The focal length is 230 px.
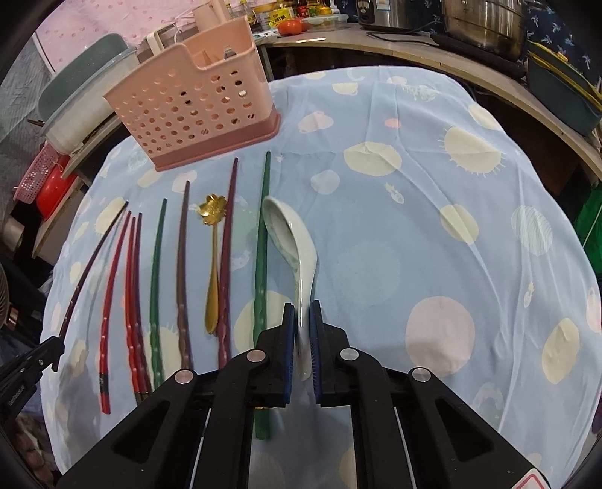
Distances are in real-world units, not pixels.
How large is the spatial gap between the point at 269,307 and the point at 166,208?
6.65 inches

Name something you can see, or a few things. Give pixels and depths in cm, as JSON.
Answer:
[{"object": "gold flower-headed spoon", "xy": [213, 260], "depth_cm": 17.3}, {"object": "white ceramic spoon", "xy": [290, 241], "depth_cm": 15.6}, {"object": "blue dotted tablecloth", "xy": [414, 188], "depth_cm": 16.2}]

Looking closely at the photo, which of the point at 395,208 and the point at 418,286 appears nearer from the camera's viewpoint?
the point at 418,286

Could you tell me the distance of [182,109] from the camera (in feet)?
0.624

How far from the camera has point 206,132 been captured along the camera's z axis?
22.8cm

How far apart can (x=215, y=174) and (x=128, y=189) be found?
17.6cm

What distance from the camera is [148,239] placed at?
20.3cm

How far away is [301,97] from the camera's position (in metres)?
0.262

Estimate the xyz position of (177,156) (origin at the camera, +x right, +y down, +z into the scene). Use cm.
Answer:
(-16.0, -12.3, 24.9)

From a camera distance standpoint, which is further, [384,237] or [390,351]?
[384,237]

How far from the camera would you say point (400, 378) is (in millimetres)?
62

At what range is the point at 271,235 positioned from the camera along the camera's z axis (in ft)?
0.551

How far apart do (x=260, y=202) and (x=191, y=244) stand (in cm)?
7.0

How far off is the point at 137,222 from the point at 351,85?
1.050 ft

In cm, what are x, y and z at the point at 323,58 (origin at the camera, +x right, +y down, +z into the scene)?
(7.1, -68.2, 60.6)

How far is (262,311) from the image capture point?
143 millimetres

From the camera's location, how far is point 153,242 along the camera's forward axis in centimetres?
19.9

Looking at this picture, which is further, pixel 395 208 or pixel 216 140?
pixel 216 140
